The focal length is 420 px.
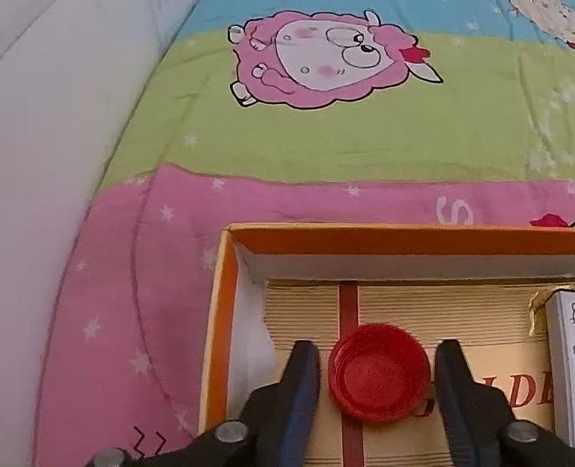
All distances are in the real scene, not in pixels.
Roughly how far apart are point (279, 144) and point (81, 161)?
0.098m

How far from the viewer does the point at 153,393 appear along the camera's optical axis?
130 mm

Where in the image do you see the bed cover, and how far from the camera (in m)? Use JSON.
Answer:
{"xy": [385, 91], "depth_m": 0.202}

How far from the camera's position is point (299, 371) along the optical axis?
4.13 inches

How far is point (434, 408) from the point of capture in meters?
0.117

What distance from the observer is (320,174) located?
0.572 feet

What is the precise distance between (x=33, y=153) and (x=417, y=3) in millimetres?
259

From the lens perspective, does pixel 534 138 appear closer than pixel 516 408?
No

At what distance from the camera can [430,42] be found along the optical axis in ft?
0.745

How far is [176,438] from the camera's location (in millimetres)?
121

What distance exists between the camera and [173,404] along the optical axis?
0.420 feet

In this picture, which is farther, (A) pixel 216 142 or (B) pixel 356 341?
(A) pixel 216 142

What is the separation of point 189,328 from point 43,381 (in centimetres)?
7.0

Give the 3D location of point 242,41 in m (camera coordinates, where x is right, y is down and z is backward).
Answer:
(-0.032, -0.118, -0.240)

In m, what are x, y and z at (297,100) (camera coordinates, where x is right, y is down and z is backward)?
(0.003, -0.067, -0.203)

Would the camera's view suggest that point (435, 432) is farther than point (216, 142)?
No

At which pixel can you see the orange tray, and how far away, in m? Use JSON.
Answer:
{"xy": [521, 241], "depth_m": 0.116}

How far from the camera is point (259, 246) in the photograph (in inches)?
5.04

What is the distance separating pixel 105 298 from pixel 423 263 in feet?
0.393
